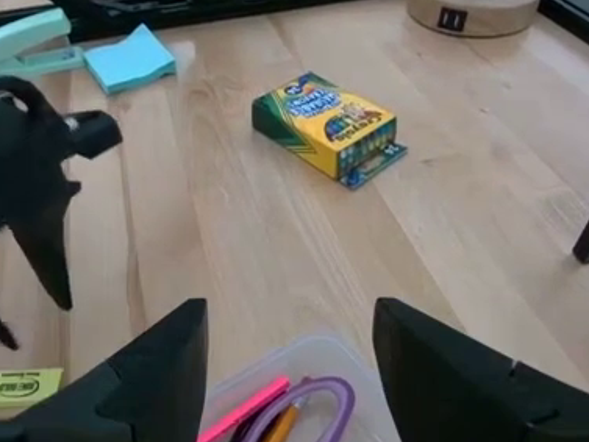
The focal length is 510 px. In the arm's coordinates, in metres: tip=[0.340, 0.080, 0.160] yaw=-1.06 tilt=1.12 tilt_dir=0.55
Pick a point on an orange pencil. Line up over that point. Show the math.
Orange pencil: at (271, 438)
Where the gripper would land: below the image
Error right in the image: about -0.009 m
Error up in the image: about 0.039 m
Image right, in the arm's axes = (cos(yaw), sin(yaw)) = (cos(-1.06), sin(-1.06)) = (0.489, -0.872)
Image up, in the arm's axes = (-sin(yaw), cos(yaw)) = (0.872, 0.489)
Move = error right * image right + error up * image up = -0.009 * (0.489, -0.872) + 0.039 * (0.872, 0.489) = (0.030, 0.027) m
Target = tip + move = (0.340, 0.080) + (0.030, 0.027) = (0.370, 0.107) m
Distance to move = sqrt(0.030^2 + 0.027^2) = 0.040 m
Lined up already (within 0.02 m)? 0.040 >= 0.02, so no
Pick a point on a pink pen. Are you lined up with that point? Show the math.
Pink pen: at (242, 413)
Where the gripper would land: below the image
Error right in the image: about -0.022 m
Error up in the image: about 0.050 m
Image right, in the arm's axes = (cos(yaw), sin(yaw)) = (cos(-1.06), sin(-1.06)) = (0.489, -0.872)
Image up, in the arm's axes = (-sin(yaw), cos(yaw)) = (0.872, 0.489)
Move = error right * image right + error up * image up = -0.022 * (0.489, -0.872) + 0.050 * (0.872, 0.489) = (0.033, 0.044) m
Target = tip + move = (0.340, 0.080) + (0.033, 0.044) = (0.373, 0.124) m
Distance to move = sqrt(0.033^2 + 0.044^2) = 0.055 m
Lined up (within 0.02 m)? 0.055 >= 0.02, so no
